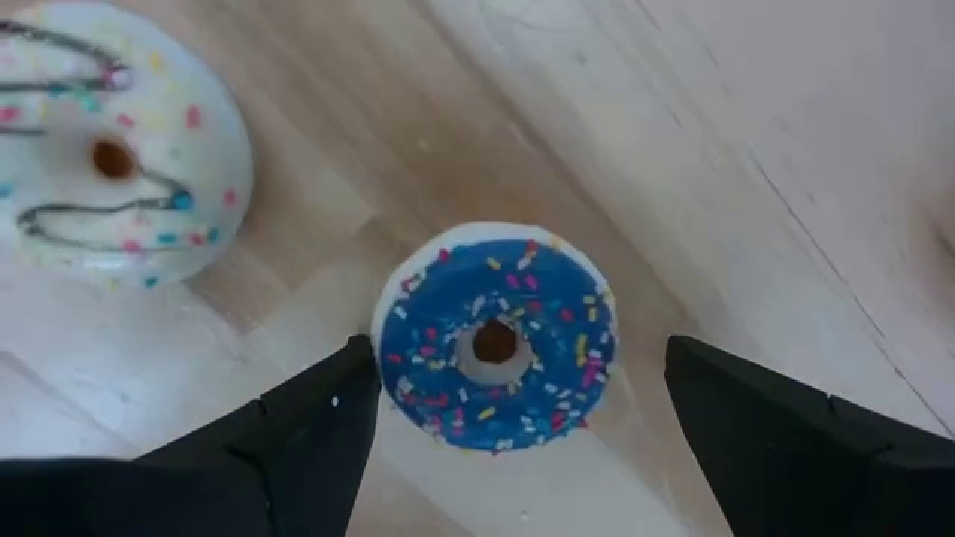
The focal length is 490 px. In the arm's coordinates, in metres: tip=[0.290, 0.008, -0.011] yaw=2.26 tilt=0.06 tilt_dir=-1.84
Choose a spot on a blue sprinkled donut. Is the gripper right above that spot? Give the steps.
Blue sprinkled donut: at (499, 273)
Where the gripper would land: (525, 356)
Error right in the picture: about -0.007 m
Error up in the picture: about 0.026 m
Picture right, in the arm's axes = (cos(yaw), sin(yaw)) = (cos(2.26), sin(2.26)) = (-0.636, 0.772)
Picture up, in the arm's axes = (-sin(yaw), cos(yaw)) = (-0.772, -0.636)
Move = error right * picture right + error up * picture up = -0.007 * (-0.636, 0.772) + 0.026 * (-0.772, -0.636) = (-0.016, -0.022) m
Goal = tip + move = (0.290, 0.008) + (-0.016, -0.022) = (0.274, -0.014) m
Distance to move = sqrt((-0.016)^2 + (-0.022)^2) = 0.027 m
Lined up (within 0.02 m)? 0.027 >= 0.02, so no
